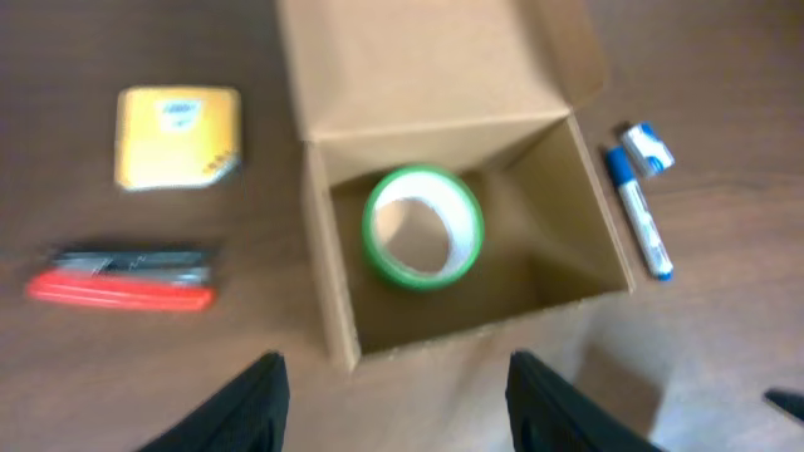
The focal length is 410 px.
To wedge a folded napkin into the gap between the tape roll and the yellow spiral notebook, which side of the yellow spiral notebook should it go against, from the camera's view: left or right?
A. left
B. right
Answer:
B
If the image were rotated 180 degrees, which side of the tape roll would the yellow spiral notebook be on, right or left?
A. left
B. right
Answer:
B
